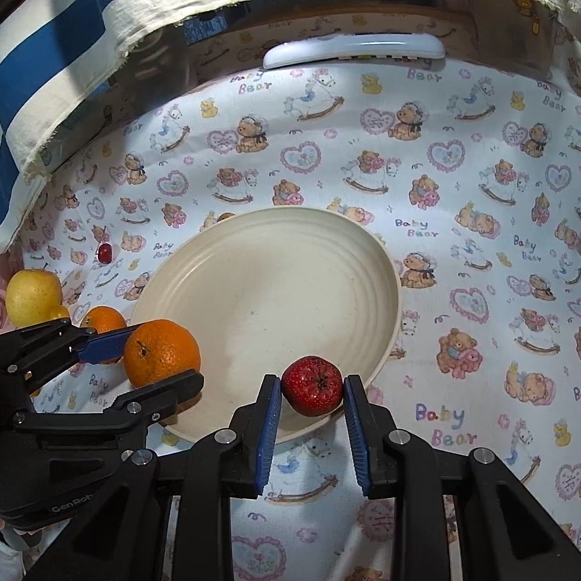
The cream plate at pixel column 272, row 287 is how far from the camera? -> 20.7 centimetres
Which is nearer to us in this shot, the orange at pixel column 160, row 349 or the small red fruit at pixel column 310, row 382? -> the small red fruit
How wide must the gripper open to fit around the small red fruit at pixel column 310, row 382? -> 2.6 centimetres
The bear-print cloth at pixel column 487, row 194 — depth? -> 21.4 centimetres
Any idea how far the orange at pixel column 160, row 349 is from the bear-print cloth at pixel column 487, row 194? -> 29.3 centimetres
